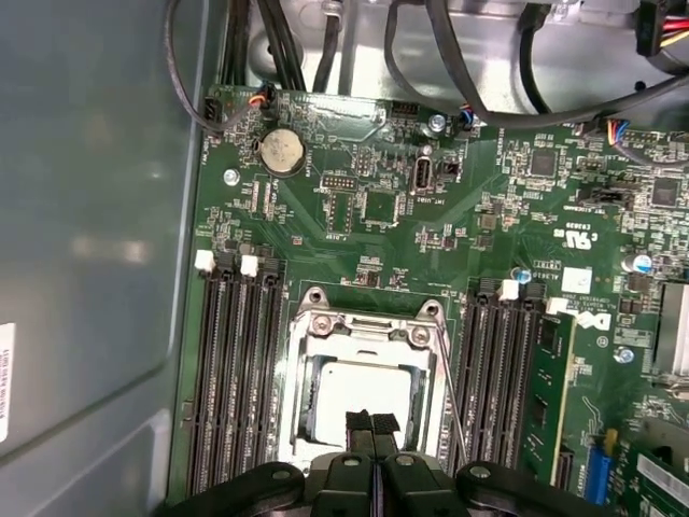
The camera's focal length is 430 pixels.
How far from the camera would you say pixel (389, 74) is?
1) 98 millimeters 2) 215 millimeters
2)

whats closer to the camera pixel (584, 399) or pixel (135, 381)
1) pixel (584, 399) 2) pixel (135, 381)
2)

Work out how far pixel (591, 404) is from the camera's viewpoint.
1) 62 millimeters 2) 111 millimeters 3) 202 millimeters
3)

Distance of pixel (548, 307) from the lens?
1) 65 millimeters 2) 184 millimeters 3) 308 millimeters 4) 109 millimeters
2)

